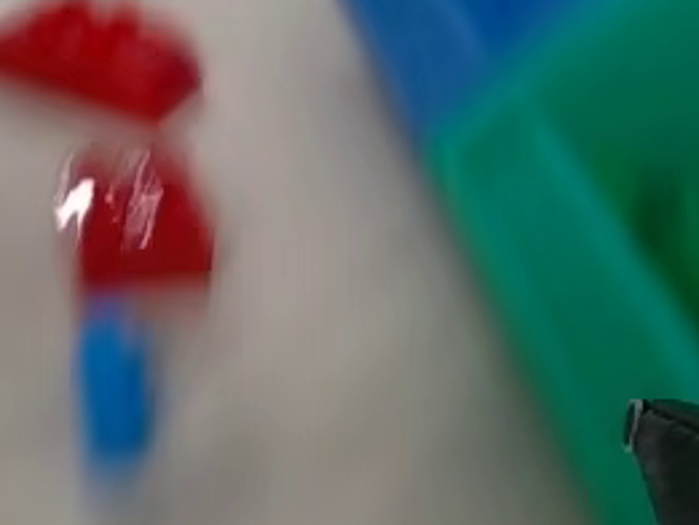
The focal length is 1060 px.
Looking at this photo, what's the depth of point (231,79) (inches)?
12.5 inches.
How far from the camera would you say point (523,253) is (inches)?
8.5 inches.
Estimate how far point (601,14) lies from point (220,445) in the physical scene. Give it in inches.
4.6 inches.
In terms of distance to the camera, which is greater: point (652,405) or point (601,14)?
Point (601,14).
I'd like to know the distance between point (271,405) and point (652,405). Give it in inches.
4.7 inches.
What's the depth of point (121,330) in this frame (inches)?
7.9 inches.
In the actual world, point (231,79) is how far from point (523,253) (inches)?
5.3 inches.
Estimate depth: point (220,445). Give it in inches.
8.0 inches.
